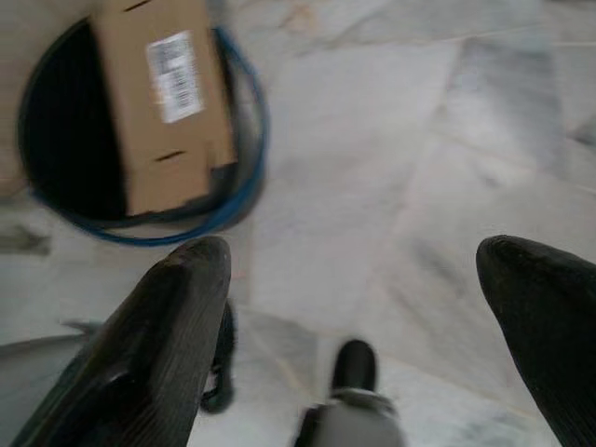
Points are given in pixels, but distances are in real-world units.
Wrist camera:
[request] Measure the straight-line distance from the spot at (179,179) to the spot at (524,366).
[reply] 36 centimetres
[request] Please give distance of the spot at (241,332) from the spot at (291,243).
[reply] Roughly 18 centimetres.
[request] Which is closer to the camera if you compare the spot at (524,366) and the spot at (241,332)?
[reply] Pretty sure it's the spot at (524,366).
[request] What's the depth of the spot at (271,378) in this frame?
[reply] Approximately 63 centimetres.
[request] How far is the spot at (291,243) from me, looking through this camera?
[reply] I'd estimate 65 centimetres.
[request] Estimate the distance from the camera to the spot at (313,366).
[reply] 63 centimetres.
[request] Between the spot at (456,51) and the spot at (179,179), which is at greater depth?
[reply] The spot at (456,51) is further away.
